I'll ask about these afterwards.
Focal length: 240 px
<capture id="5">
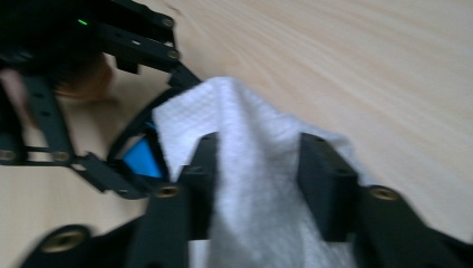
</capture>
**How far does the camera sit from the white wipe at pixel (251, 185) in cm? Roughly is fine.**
8

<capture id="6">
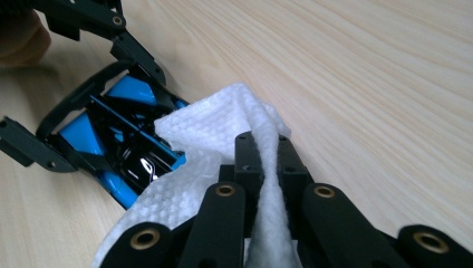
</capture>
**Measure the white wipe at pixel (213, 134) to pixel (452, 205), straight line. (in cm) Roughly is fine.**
12

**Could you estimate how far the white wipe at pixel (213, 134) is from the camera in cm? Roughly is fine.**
10

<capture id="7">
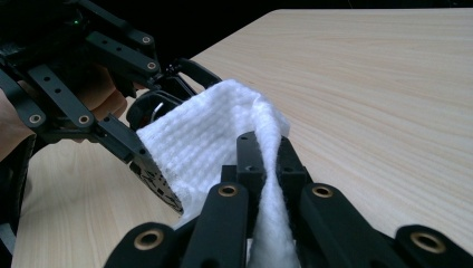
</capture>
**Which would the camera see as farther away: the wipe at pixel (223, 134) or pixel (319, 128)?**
pixel (319, 128)

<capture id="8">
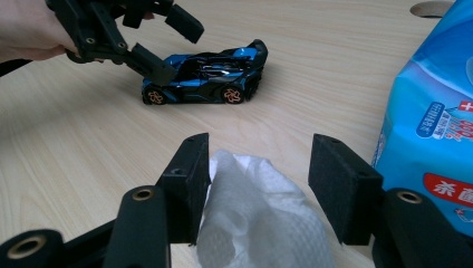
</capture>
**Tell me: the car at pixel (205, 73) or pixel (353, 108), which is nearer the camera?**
pixel (353, 108)

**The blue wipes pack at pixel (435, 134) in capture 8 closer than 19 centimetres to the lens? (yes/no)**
Yes.

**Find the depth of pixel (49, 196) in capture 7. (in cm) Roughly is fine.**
31

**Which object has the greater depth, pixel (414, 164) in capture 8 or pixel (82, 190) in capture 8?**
pixel (82, 190) in capture 8

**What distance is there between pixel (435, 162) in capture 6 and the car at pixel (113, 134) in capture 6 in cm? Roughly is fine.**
17

